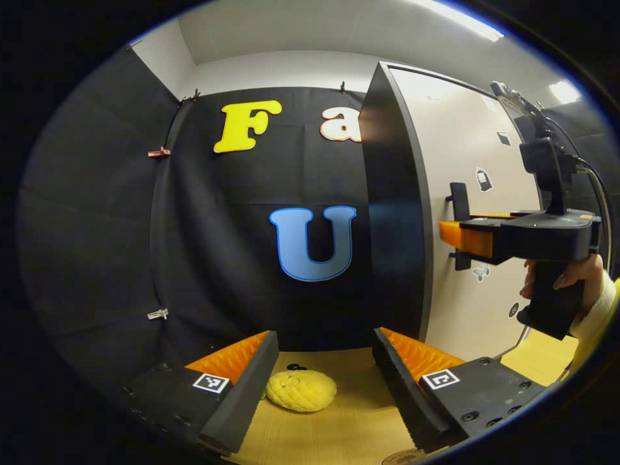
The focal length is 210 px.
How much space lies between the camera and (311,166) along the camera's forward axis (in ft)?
2.528

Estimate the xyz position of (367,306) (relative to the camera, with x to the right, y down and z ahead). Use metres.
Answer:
(0.218, 0.324, 0.727)

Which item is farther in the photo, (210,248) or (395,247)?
(210,248)

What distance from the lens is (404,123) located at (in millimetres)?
297

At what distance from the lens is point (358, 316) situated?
722 mm

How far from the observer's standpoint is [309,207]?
751mm

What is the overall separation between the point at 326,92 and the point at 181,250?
1.081 m

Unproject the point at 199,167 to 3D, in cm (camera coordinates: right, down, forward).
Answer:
(-45.8, -30.4, 73.1)

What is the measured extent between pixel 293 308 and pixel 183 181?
72.3 cm

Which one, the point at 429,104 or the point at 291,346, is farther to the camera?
the point at 291,346

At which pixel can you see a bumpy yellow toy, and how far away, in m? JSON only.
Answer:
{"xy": [301, 390], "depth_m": 0.363}

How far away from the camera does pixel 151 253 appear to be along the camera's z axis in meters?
0.672

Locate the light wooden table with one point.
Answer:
(348, 426)

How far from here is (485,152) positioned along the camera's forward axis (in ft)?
0.929

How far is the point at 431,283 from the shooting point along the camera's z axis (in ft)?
0.933

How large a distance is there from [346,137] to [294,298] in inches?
30.54

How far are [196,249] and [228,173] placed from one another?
1.178 ft

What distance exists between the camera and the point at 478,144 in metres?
0.285
